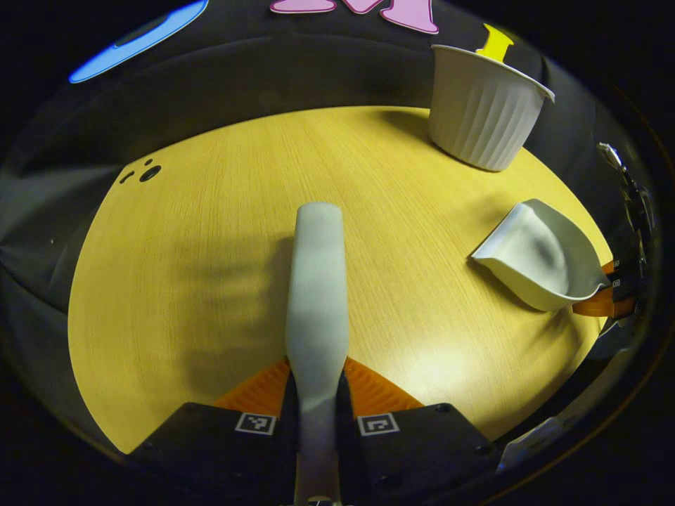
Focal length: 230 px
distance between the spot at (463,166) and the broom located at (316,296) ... 31.6 cm
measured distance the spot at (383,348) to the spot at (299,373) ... 7.6 cm
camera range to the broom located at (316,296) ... 12.0 cm
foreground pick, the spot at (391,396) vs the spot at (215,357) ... the spot at (391,396)
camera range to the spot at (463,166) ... 28.3 cm
